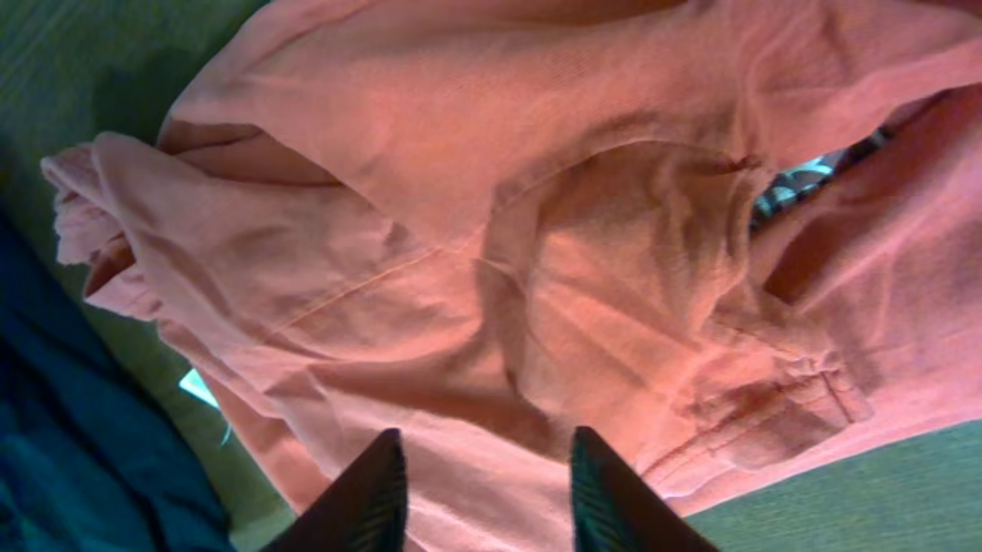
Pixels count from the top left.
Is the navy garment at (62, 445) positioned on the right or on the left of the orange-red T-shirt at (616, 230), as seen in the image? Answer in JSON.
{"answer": "left"}

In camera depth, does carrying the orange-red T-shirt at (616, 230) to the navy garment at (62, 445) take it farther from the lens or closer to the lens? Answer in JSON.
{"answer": "farther"}

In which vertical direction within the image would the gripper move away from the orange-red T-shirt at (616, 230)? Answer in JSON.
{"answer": "down"}

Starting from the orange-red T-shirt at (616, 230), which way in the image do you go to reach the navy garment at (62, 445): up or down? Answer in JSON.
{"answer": "down"}

